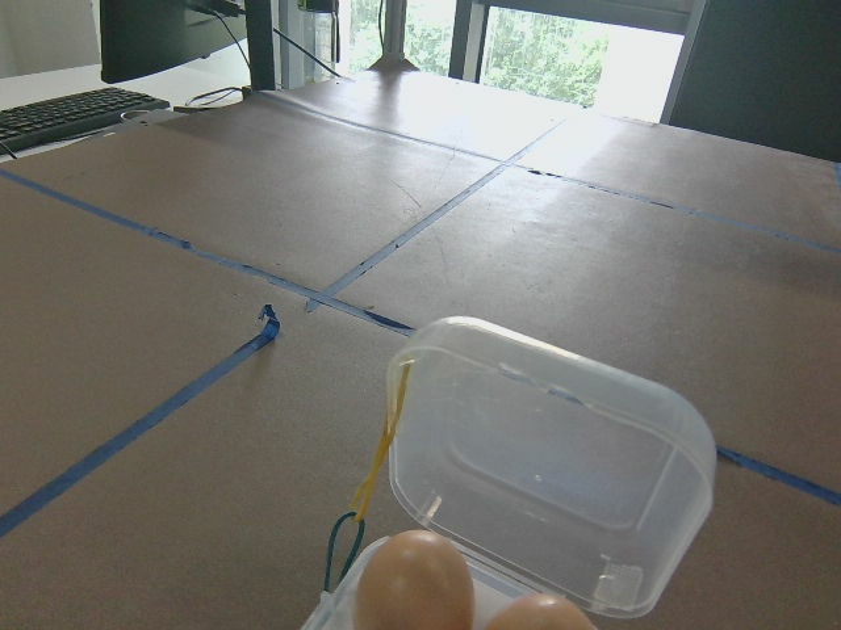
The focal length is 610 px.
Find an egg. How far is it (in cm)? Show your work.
Pixel: (415, 583)
Opposite edges: (359, 580), (471, 580)
Span in pixels = 471 − 359 = 112 px
Actual span ≈ 3.9 cm
Distance = focal length × actual span / span in pixels = 610 × 3.9 / 112 = 21.2 cm
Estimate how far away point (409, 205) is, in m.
0.63
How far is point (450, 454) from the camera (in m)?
0.24
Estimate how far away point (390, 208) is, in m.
0.62
